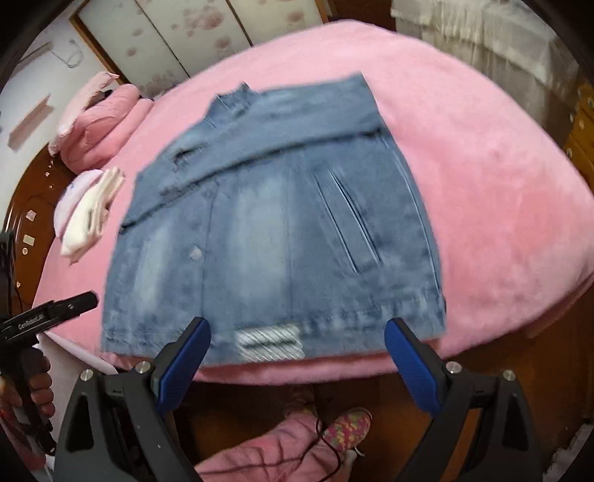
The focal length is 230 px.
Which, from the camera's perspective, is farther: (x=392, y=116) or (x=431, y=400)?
(x=392, y=116)

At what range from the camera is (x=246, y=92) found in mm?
460

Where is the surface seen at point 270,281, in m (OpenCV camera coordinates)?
(-0.028, 0.029, 0.235)

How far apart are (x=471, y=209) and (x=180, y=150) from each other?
567mm

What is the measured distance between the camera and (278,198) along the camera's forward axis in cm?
27.5

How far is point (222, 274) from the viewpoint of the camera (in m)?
0.255

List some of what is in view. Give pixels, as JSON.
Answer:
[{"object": "pink blanket", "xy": [501, 207]}]

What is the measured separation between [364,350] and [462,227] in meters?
0.162

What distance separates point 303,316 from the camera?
0.213 meters

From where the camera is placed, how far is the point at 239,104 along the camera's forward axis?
44.6cm

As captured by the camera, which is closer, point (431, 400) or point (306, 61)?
point (431, 400)

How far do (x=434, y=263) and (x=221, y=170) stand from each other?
0.338 meters

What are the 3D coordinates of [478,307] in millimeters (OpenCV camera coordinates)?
(181, 55, 170)

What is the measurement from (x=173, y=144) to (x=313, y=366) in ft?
1.977

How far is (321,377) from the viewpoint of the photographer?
8.48 inches

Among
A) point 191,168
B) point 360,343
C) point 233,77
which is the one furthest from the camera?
point 233,77

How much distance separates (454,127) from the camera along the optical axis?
23.8 cm

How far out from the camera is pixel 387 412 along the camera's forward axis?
641mm
